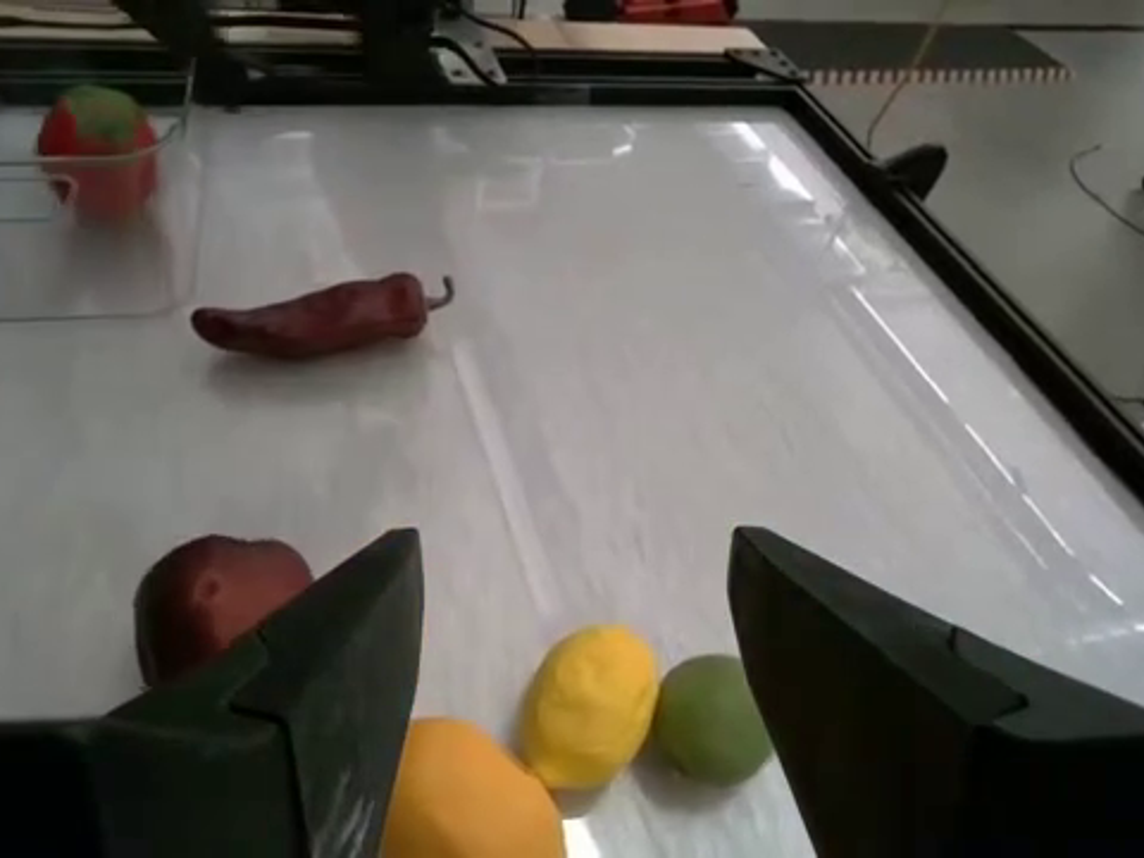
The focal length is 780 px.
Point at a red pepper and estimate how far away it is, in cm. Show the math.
Position in the image: (361, 313)
Edges: (207, 342), (451, 298)
Size in pixels = √((451 - 207)² + (342 - 298)²) = 248 px
Physical size ≈ 15.0 cm
Distance = focal length × physical size / size in pixels = 780 × 15.0 / 248 = 47.2 cm
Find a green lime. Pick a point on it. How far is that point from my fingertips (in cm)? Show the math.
Where the fingertips would meet: pixel (588, 568), depth ≈ 10.9 cm
Green lime: pixel (711, 728), depth ≈ 30.3 cm
Forward = object depth - fingertip depth = 30.3 - 10.9 = 19.4 cm
Right of the fingertips ≈ 6.7 cm
Down from the fingertips ≈ 9.5 cm
Straight-line distance = √(forward² + right² + down²) = √(19.4² + 6.7² + 9.5²) = 22.6 cm
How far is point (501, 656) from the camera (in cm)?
34.4
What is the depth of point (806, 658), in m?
0.084
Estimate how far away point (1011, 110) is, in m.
3.209
